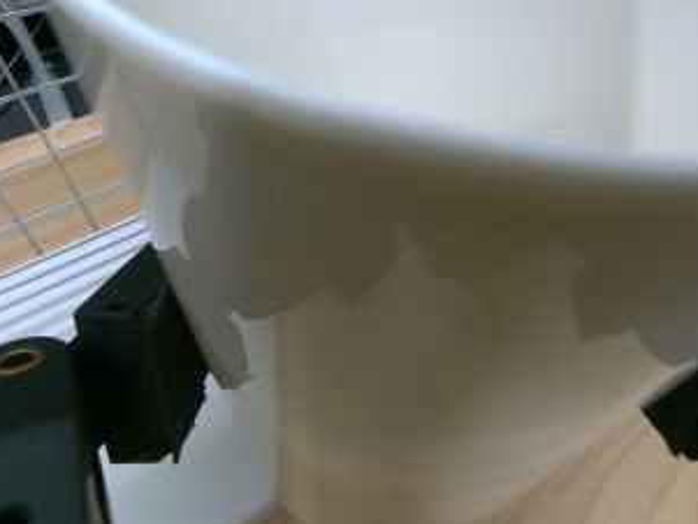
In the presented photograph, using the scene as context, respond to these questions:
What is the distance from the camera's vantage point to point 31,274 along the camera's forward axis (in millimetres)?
220

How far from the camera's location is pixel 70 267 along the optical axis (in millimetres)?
221

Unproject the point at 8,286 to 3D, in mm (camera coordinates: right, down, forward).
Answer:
(-143, 10, 216)

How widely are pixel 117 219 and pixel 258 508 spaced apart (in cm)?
17.4

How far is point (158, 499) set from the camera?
156 mm

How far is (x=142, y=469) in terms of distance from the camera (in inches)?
6.38

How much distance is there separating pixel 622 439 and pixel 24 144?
35.5cm

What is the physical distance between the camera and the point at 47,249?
0.829ft

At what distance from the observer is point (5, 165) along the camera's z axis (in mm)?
301

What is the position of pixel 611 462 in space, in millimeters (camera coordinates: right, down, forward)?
(91, 70, 171)

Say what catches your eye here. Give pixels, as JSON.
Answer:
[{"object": "white cup", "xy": [437, 365]}]

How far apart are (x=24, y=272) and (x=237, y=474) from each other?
0.14 metres

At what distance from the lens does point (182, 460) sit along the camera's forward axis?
16.3cm

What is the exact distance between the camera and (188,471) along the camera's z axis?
0.16 metres
